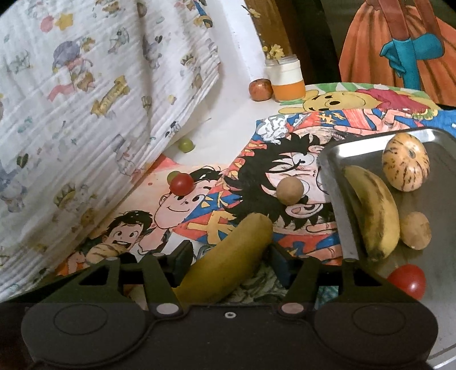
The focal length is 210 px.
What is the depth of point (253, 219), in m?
0.147
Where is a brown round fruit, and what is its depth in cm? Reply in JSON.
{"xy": [404, 157], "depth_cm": 13.5}
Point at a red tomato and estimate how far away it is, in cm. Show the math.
Location: (182, 184)
Edges: (173, 193), (190, 176)
Apparent size = sqrt((190 - 173)**2 + (193 - 176)**2) = 24 px
Actual size ~ 3.2 cm
Depth = focal length * actual size / apparent size = 210 * 3.2 / 24 = 28.0 cm
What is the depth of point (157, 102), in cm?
31.2
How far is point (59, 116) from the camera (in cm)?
18.0
